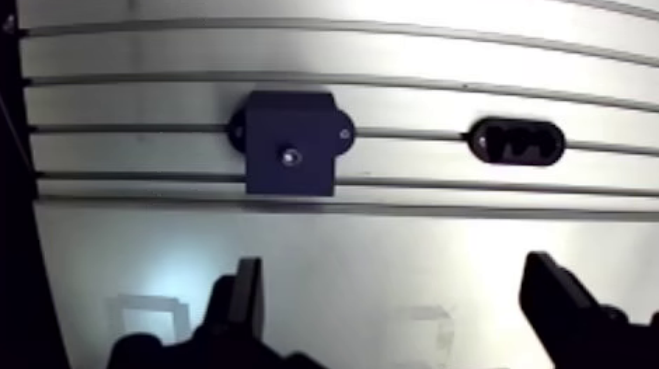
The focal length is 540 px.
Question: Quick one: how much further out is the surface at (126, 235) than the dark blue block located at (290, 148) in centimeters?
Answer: 8.6 cm.

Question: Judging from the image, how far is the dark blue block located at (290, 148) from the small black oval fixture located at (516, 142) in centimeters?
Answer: 21.7 cm.

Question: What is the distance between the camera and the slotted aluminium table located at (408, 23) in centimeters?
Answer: 47.1 cm.

